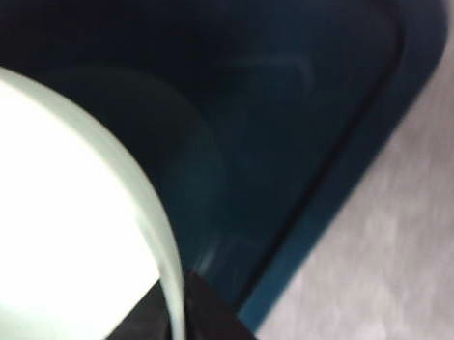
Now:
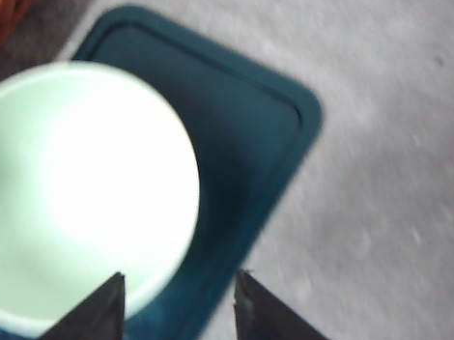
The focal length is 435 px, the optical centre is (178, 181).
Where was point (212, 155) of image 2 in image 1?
[222, 116]
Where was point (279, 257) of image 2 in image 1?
[335, 285]
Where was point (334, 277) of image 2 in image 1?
[426, 318]
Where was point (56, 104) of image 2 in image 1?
out of view
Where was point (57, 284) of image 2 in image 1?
out of view
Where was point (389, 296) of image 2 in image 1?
out of view
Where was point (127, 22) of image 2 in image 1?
out of view
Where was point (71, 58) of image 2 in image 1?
out of view
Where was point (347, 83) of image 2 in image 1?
out of view
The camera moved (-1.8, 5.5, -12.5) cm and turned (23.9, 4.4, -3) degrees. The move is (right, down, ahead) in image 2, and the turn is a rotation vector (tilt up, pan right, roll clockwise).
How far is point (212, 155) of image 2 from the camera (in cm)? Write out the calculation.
In image 1: (222, 116)
Lens distortion: small
Corrected for the turn = (222, 116) rotated by (-23.9, -4.4, 3) degrees = (187, 302)
Parallax in y = 302 - 155 = 147 px
Pixels from centre = 302 - 181 = 121 px
Depth = (focal length · move down - pixels from centre · move ahead) / parallax = (435 · 5.5 - 121 · (-12.5)) / 147 = (2392.5 - (-1512.5)) / 147 = 3905 / 147 = 26.6 cm
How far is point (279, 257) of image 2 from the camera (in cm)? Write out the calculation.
In image 1: (335, 285)
Lens distortion: small
Corrected for the turn = (335, 285) rotated by (-23.9, -4.4, 3) degrees = (316, 516)
Parallax in y = 516 - 257 = 259 px
Pixels from centre = 516 - 181 = 335 px
Depth = (focal length · move down - pixels from centre · move ahead) / parallax = (435 · 5.5 - 335 · (-12.5)) / 259 = (2392.5 - (-4187.5)) / 259 = 6580 / 259 = 25.4 cm
